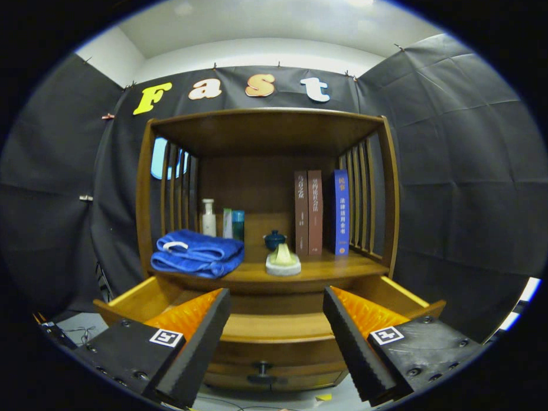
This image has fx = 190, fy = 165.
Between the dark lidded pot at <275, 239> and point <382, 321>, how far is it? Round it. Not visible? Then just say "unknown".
The distance is about 19 inches.
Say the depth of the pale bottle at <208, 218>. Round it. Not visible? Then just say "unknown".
22 inches or so.
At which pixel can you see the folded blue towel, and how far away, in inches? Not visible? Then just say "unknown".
<197, 253>, 14 inches
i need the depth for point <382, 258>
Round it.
Looks like 14 inches.
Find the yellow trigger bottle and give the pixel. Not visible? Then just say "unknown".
unknown
